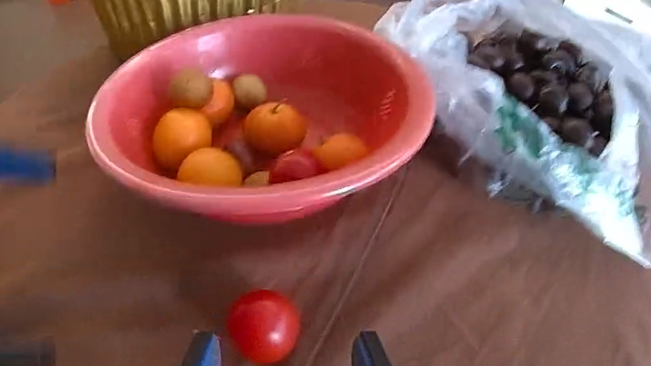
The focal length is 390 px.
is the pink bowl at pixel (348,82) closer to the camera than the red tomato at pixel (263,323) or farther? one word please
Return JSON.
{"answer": "farther"}
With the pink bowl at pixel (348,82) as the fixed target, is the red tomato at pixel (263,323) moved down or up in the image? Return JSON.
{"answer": "up"}
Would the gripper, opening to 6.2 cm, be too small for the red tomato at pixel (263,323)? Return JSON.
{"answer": false}
